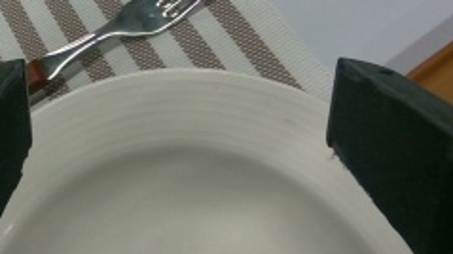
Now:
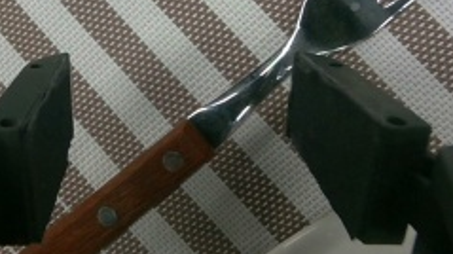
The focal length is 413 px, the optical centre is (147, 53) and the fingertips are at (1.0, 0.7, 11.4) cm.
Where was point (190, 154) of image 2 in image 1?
[33, 78]
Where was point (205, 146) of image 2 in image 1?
[43, 75]
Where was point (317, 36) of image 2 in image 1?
[125, 26]
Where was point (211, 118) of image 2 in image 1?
[51, 60]
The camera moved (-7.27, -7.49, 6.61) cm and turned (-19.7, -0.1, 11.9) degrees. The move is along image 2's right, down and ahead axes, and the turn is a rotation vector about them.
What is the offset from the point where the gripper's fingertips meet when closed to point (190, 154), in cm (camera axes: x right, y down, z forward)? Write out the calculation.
Same point in image 1: (33, 78)
Lens distortion: small
With the camera's turn undone = (33, 78) rotated by (19.7, 0.1, -11.9) degrees = (23, -42)
Disparity in y = -42 − 154 = -196 px
Pixels from centre = -42 − 53 = -95 px
Depth = (focal length × move down − pixels from centre × move ahead) / disparity = (413 × (-7.49) − (-95) × 6.61) / (-196) = (-3093.37 − (-627.95)) / (-196) = -2465.42 / (-196) = 12.6 cm
Right of the camera = (x − centre x) × depth / focal length = (190 − 147) × 12.6 / 413 = 1.3 cm
Down from the camera = (y − centre y) × depth / focal length = (154 − 53) × 12.6 / 413 = 3.1 cm
Offset = (right, down, depth) − fingertips = (1.3, 3.1, 12.6) − (1.0, 0.7, 11.4) = (0.3, 2.4, 1.2) cm
Between the fingers? no
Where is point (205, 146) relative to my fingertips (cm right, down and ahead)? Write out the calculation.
Same point in image 1: (43, 75)
Lens distortion: small
With the camera's turn undone = (43, 75) rotated by (19.7, 0.1, -11.9) degrees = (32, -47)
Disparity in y = -47 − 146 = -193 px
Pixels from centre = -47 − 53 = -100 px
Depth = (focal length × move down − pixels from centre × move ahead) / disparity = (413 × (-7.49) − (-100) × 6.61) / (-193) = (-3093.37 − (-661)) / (-193) = -2432.37 / (-193) = 12.6 cm
Right of the camera = (x − centre x) × depth / focal length = (205 − 147) × 12.6 / 413 = 1.8 cm
Down from the camera = (y − centre y) × depth / focal length = (146 − 53) × 12.6 / 413 = 2.8 cm
Offset = (right, down, depth) − fingertips = (1.8, 2.8, 12.6) − (1.0, 0.7, 11.4) = (0.8, 2.1, 1.2) cm
Between the fingers? no
